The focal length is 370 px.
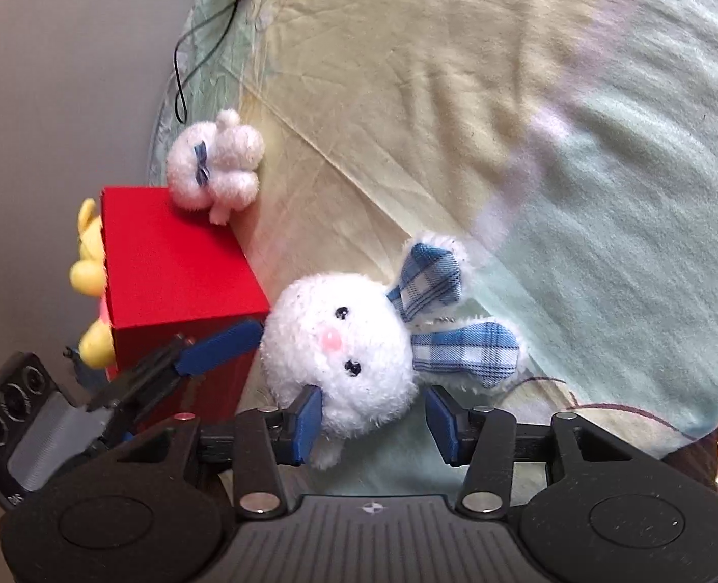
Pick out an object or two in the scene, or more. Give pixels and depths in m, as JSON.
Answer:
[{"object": "red box", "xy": [170, 274], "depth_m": 0.288}, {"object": "white bunny", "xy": [343, 345], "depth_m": 0.137}, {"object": "bed sheet", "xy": [552, 121], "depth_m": 0.128}]

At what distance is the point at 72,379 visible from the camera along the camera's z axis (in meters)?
1.09

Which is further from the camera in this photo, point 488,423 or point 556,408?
point 556,408

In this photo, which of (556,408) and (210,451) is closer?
(210,451)

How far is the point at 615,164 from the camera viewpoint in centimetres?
11.2

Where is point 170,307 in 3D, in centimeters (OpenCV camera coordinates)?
(-14.4, 1.1, 26.6)

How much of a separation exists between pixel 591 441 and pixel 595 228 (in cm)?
8.6

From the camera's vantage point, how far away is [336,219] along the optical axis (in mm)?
238

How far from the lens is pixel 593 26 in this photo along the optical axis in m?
0.10

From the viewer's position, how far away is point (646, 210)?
0.346 ft

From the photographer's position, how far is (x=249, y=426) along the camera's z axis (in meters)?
0.08

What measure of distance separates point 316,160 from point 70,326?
1112 mm

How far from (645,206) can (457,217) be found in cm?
8.7

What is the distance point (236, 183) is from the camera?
0.937 ft

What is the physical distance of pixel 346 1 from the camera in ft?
0.69

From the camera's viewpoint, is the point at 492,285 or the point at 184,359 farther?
the point at 184,359

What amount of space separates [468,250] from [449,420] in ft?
0.30

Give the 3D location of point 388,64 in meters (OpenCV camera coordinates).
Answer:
(0.016, -0.130, 0.190)
